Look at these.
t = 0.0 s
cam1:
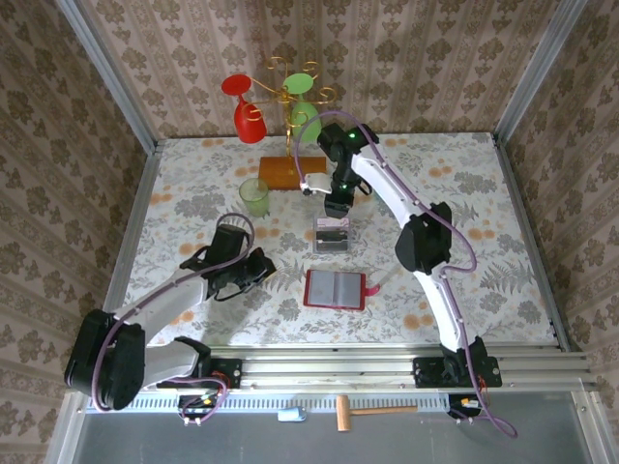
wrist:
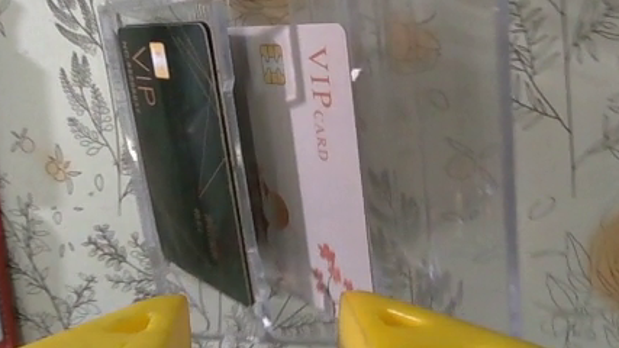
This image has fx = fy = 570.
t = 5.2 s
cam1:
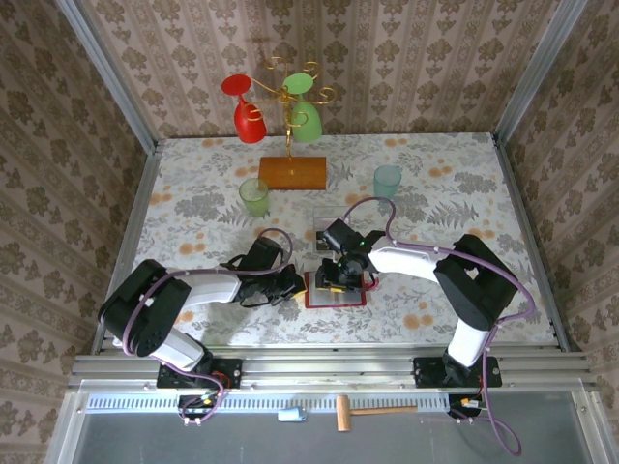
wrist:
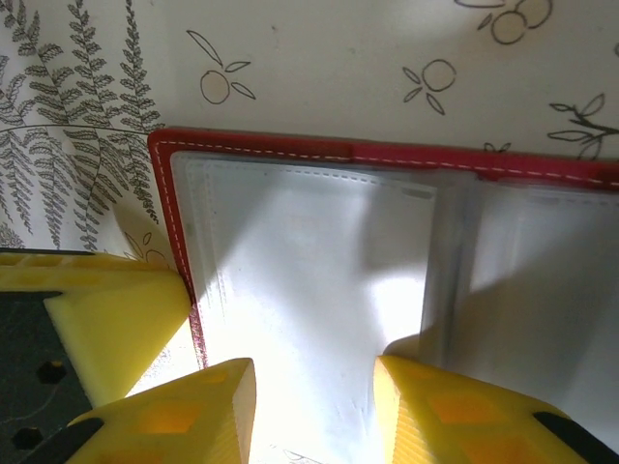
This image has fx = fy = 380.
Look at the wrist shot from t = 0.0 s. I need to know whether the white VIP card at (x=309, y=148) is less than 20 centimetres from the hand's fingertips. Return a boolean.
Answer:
true
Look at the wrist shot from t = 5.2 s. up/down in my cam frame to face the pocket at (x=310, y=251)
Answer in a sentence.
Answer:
To point straight at the pocket at (x=310, y=251), the robot's hand shifts in its camera picture up.
